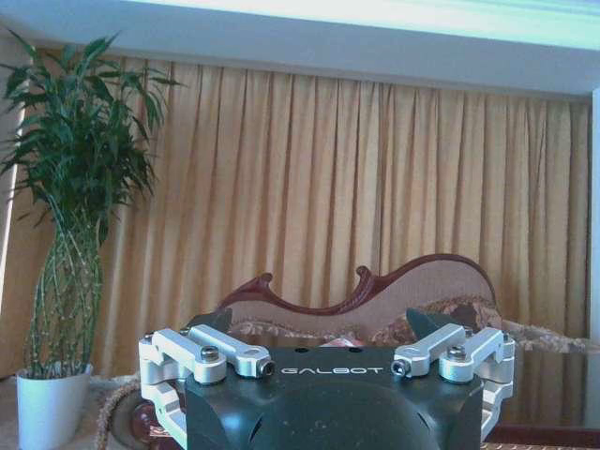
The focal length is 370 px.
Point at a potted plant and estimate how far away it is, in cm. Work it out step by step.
Location: (80, 142)
Edges: (77, 423), (91, 42)
Span in pixels = √((91 - 77)² + (423 - 42)²) = 381 px
True span ≈ 192.8 cm
Distance from the camera = focal length × true span / span in pixels = 370 × 192.8 / 381 = 187.2 cm
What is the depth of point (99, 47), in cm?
182.7
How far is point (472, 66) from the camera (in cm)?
232.5
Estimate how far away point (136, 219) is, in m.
2.601
